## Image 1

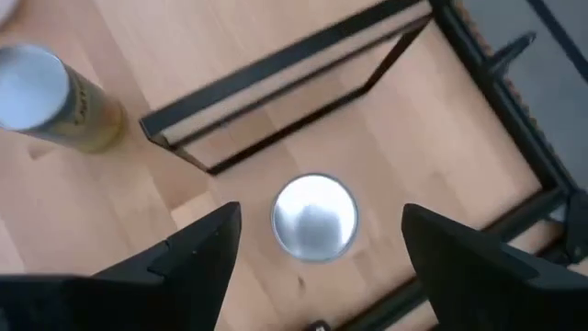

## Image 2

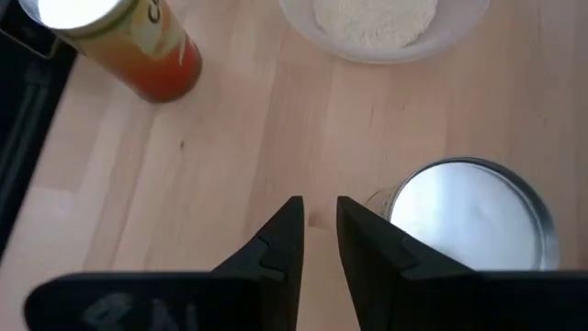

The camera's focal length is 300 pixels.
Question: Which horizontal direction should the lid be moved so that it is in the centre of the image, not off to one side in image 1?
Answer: right

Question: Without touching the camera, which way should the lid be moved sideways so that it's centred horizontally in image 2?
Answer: left

